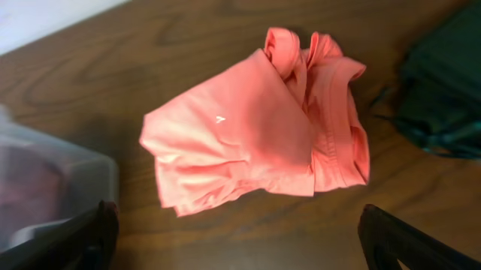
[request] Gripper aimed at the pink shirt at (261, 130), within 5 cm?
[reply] yep
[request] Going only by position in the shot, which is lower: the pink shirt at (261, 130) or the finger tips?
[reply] the finger tips
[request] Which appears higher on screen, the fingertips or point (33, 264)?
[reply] the fingertips
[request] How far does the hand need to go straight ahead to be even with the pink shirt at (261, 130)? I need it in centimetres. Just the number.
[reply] 11.7
